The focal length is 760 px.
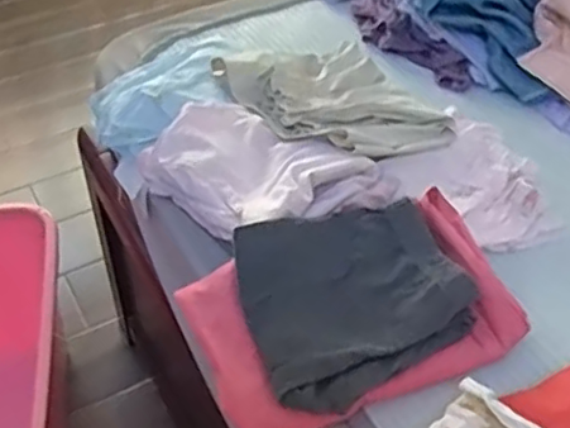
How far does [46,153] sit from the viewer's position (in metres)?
1.643

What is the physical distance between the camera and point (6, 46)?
2.165 meters

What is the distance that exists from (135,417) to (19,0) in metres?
1.519

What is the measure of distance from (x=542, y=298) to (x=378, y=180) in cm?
17.3

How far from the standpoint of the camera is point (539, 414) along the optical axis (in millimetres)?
560

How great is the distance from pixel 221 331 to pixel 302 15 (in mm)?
560

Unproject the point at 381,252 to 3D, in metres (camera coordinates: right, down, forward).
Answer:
(0.079, 0.032, 0.642)

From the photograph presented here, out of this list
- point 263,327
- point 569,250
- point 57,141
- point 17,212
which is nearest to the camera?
point 263,327

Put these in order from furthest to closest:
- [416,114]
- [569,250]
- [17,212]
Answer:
1. [17,212]
2. [416,114]
3. [569,250]

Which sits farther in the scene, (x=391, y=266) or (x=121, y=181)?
(x=121, y=181)

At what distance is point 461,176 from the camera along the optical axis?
73.7 centimetres

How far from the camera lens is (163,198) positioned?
0.798 meters

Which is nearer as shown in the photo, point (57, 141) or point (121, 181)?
point (121, 181)

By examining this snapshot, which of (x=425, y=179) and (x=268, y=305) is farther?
(x=425, y=179)

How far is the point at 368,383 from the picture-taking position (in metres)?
0.589

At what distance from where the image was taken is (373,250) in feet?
2.108

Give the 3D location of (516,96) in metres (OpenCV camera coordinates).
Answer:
(0.255, -0.130, 0.866)

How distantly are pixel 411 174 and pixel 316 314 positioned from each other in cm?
19.8

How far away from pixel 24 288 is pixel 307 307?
0.806 metres

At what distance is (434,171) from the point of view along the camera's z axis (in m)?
0.738

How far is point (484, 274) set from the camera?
0.622 meters

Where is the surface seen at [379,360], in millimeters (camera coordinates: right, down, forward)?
(72, 112, 592)

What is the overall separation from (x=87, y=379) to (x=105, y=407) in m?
0.078
